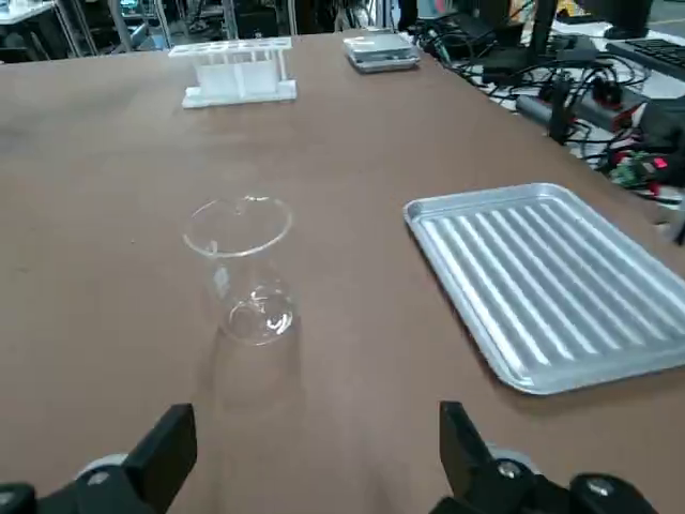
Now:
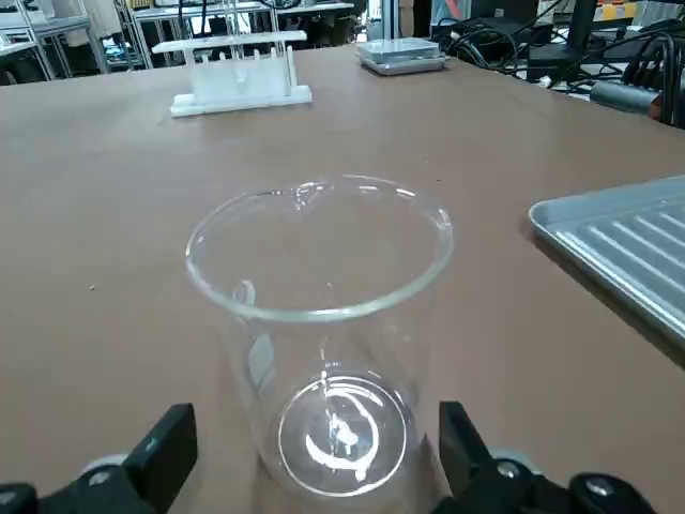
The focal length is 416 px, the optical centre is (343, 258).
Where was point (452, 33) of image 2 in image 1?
[431, 31]
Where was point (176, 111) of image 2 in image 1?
[186, 104]
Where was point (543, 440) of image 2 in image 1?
[356, 327]
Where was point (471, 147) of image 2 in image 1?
[401, 151]
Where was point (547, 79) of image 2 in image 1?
[492, 85]
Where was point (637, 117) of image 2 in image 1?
[536, 130]
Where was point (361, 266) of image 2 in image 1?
[294, 236]
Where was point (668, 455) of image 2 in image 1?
[409, 335]
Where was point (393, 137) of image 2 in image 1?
[348, 138]
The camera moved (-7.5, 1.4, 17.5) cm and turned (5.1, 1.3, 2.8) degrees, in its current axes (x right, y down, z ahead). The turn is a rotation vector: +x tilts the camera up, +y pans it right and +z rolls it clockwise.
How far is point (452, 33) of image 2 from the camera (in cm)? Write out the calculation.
In image 1: (431, 31)
Lens distortion: small
Corrected for the turn = (431, 31) rotated by (-5.1, -1.3, -2.8) degrees = (408, 74)
Parallax in x = 408 - 452 = -44 px
Pixels from centre = 408 - 343 = 65 px
Depth = (focal length × move right - pixels from centre × move ahead) / parallax = (416 × (-7.5) - 65 × 17.5) / (-44) = (-3120 - 1137.5) / (-44) = -4257.5 / (-44) = 96.8 cm
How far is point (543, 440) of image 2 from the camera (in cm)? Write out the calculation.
In image 1: (356, 327)
Lens distortion: small
Corrected for the turn = (356, 327) rotated by (-5.1, -1.3, -2.8) degrees = (351, 365)
Parallax in x = 351 - 543 = -192 px
Pixels from centre = 351 - 343 = 8 px
Depth = (focal length × move right - pixels from centre × move ahead) / parallax = (416 × (-7.5) - 8 × 17.5) / (-192) = (-3120 - 140) / (-192) = -3260 / (-192) = 17.0 cm
